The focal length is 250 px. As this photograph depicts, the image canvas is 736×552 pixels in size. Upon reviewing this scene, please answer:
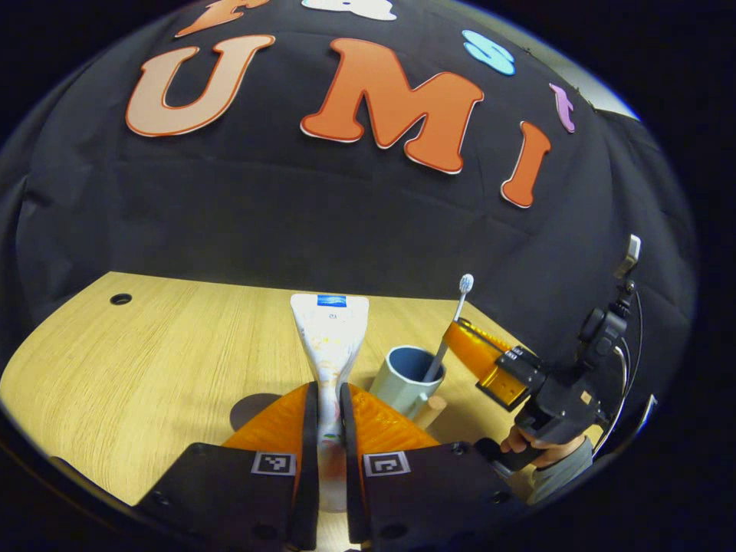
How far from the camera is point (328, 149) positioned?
0.446m

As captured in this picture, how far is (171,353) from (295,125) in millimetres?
557

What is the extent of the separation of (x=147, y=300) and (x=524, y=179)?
3.772 ft

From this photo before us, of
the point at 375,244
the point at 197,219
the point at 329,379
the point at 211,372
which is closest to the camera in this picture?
the point at 329,379

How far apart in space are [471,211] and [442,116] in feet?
1.031

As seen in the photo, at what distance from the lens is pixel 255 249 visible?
52.0 centimetres

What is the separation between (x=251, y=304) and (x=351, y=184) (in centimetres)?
39.8

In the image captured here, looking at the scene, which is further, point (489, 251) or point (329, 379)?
point (489, 251)

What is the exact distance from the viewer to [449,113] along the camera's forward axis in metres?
0.458

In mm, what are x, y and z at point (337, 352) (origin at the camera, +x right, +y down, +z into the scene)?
(-16, 50, 133)

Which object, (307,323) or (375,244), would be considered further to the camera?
(375,244)

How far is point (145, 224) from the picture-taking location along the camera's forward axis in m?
0.374

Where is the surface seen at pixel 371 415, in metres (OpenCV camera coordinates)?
(0.004, 0.070, 0.094)

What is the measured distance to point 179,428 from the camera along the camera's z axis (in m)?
0.191

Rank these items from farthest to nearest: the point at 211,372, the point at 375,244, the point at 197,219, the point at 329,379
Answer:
the point at 375,244, the point at 197,219, the point at 211,372, the point at 329,379

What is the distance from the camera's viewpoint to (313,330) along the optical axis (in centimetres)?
13.9

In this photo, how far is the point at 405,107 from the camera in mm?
428

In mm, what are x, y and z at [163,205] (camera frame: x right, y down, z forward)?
(-433, -184, 375)

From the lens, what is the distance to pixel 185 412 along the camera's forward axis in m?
0.221

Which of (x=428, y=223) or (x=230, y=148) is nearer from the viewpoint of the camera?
(x=230, y=148)

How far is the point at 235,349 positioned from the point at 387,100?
2.191ft

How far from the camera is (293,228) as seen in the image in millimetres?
521

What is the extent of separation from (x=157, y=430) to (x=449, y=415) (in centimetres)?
48.0
